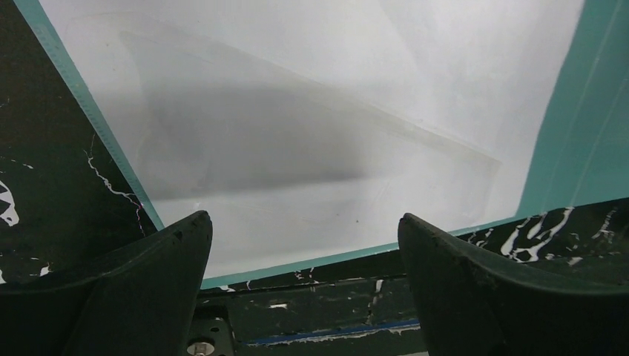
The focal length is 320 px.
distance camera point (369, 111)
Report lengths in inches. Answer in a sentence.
Seen from the camera, point (369, 111) lies at a depth of 6 in.

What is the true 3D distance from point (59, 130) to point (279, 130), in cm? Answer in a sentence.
In the real scene, point (59, 130) and point (279, 130) are separated by 9 cm, point to point.

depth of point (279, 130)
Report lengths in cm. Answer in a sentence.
The camera sees point (279, 130) at a depth of 15 cm.

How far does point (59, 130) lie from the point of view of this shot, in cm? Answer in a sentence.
From where the picture was taken, point (59, 130) is about 14 cm away.

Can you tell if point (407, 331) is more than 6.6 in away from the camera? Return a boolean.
true

